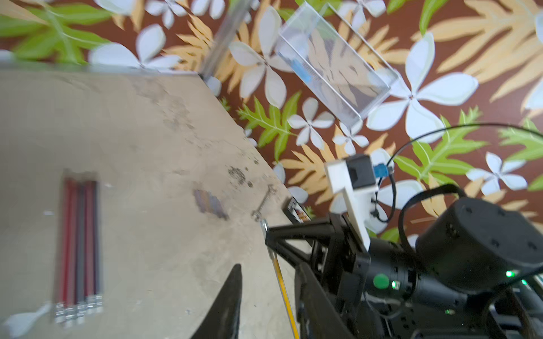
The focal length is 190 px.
### Find the depth of the spot at (x=479, y=164). I need it in m.
roughly 0.463 m

### Which is at a greater distance from the camera, the spot at (x=153, y=284) or the spot at (x=320, y=187)?
the spot at (x=320, y=187)

### Depth comparison between the spot at (x=85, y=219) and the spot at (x=408, y=219): which is farther?
the spot at (x=408, y=219)

### Which one is farther, camera-wise: the spot at (x=274, y=19) or the spot at (x=336, y=189)?
the spot at (x=274, y=19)

### Between the spot at (x=320, y=187) and the spot at (x=479, y=164), what's the distance? I need it in m.
roughly 0.402 m

